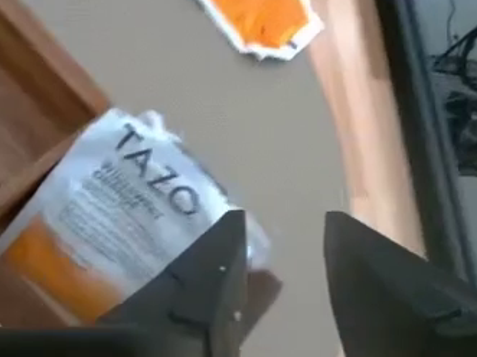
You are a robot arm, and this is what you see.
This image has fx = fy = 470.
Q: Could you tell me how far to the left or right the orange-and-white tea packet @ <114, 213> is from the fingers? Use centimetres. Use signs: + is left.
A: 5.3
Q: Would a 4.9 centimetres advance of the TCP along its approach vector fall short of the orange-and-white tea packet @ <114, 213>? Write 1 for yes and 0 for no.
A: 0
